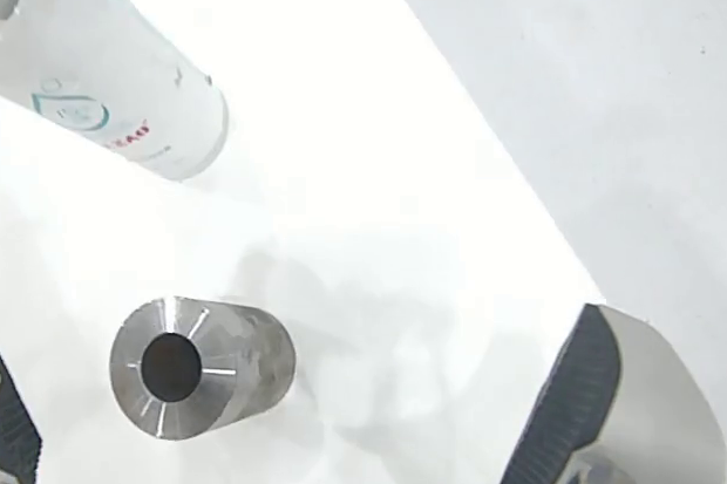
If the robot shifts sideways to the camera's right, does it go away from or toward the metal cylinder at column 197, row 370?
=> Away from
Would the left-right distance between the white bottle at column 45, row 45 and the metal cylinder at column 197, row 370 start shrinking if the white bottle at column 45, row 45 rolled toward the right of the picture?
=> Yes
